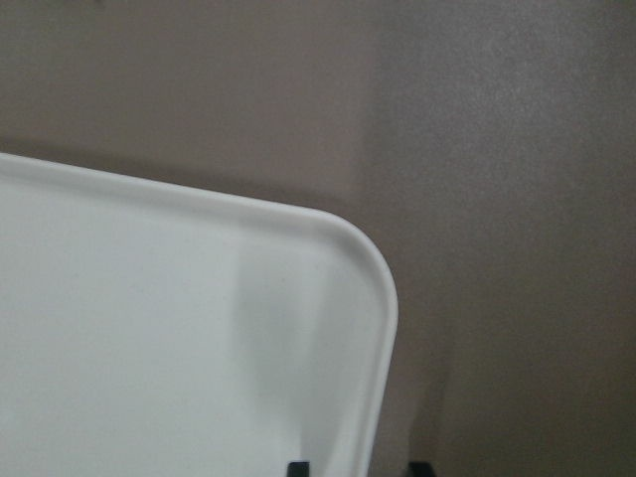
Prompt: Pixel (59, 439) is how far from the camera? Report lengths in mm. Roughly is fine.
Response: 191 mm.

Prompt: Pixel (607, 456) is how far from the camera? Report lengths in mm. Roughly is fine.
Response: 146 mm.

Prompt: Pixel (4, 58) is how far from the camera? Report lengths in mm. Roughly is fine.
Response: 219 mm.

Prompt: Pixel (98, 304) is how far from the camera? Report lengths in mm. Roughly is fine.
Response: 193 mm.

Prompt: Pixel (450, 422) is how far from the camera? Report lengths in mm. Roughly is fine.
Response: 158 mm.

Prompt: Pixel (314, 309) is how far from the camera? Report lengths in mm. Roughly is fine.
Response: 171 mm.

